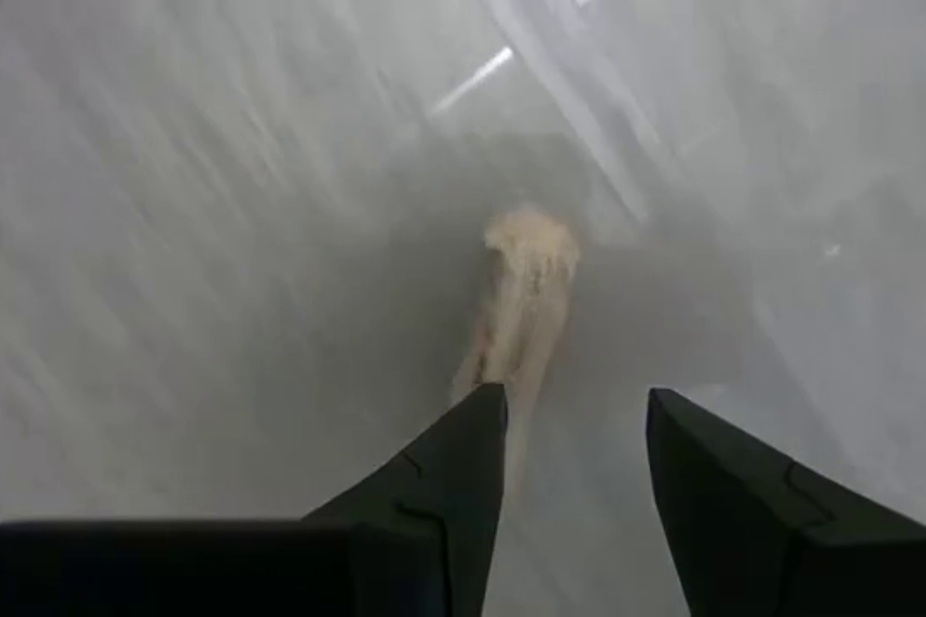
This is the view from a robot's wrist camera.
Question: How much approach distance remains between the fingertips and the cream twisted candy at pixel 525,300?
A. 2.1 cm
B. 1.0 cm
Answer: A

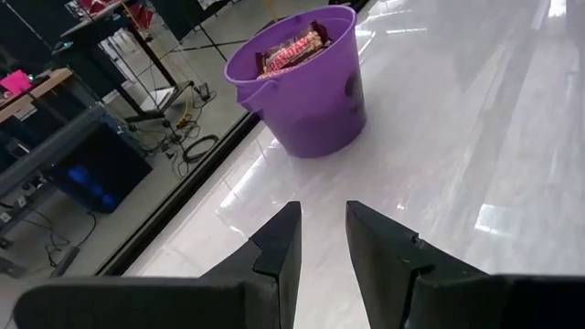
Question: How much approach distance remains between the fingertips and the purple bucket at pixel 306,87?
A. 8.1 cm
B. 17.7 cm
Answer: B

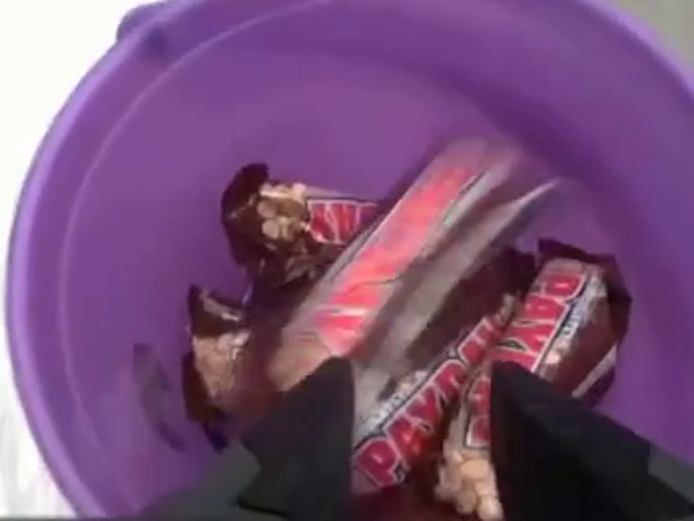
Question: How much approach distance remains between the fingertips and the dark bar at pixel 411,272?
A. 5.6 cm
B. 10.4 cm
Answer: A

